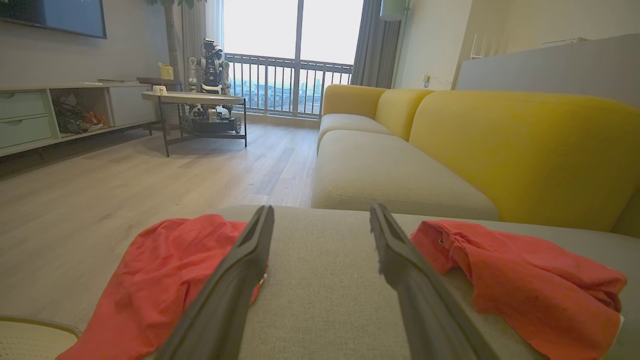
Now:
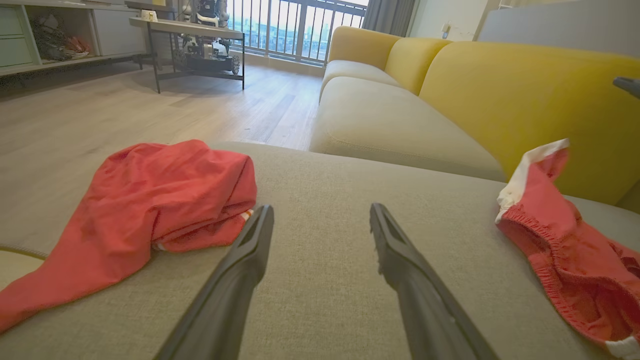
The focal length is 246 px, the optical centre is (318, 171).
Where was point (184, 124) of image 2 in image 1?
[191, 185]
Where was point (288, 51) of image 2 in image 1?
[285, 106]
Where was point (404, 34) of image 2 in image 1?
[389, 86]
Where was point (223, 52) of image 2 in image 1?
[226, 114]
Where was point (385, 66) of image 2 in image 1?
[375, 116]
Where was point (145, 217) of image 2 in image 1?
[178, 290]
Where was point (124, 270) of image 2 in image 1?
[159, 339]
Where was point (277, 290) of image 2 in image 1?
[292, 348]
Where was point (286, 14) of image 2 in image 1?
[281, 75]
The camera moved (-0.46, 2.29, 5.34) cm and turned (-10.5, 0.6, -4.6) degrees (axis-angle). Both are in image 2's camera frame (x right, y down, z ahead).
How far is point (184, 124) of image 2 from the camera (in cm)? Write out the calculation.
Match in image 1: (191, 185)
Lens distortion: small
With the camera's turn undone = (191, 185) rotated by (10.5, -0.6, 4.6) degrees = (187, 129)
Parallax in y = 129 - 124 = 5 px, too small to triangulate
Depth ≈ 132.5 cm
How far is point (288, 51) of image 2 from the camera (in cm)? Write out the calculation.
Match in image 1: (285, 106)
Lens distortion: small
With the camera's turn undone = (285, 106) rotated by (10.5, -0.6, 4.6) degrees = (288, 52)
Parallax in y = 52 - 51 = 1 px, too small to triangulate
Depth ≈ 318.2 cm
